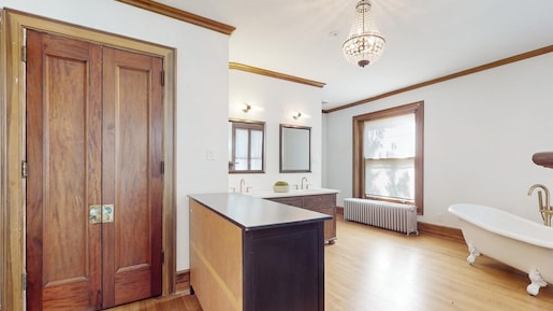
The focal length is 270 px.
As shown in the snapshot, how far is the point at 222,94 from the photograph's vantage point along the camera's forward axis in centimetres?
277

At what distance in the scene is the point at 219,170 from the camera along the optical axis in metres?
2.73

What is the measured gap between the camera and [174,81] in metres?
2.54

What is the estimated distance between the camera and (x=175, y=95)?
2.54 meters

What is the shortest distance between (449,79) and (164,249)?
467 centimetres

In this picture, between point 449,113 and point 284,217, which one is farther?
point 449,113

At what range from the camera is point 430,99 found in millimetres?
4466

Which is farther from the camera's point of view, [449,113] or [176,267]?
[449,113]

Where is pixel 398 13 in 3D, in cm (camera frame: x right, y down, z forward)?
(118, -135, 252)

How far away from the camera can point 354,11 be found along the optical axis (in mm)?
2525

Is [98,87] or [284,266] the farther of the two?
[98,87]

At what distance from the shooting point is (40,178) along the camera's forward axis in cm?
207

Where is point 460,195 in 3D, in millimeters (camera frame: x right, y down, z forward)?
(2923, 634, 3995)

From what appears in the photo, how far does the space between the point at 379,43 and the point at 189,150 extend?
195cm

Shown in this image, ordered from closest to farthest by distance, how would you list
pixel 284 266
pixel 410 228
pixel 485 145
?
pixel 284 266
pixel 485 145
pixel 410 228

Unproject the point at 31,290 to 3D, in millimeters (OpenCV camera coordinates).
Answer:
(-1749, 970, 2008)

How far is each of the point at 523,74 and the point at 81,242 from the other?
17.2 feet

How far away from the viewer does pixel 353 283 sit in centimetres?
260

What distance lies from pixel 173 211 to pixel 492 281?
3251 mm

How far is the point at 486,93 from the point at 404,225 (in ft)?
7.86

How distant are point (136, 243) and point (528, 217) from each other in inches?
180

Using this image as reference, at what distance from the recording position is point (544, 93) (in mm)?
3148

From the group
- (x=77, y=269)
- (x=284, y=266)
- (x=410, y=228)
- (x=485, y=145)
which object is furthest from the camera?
(x=410, y=228)
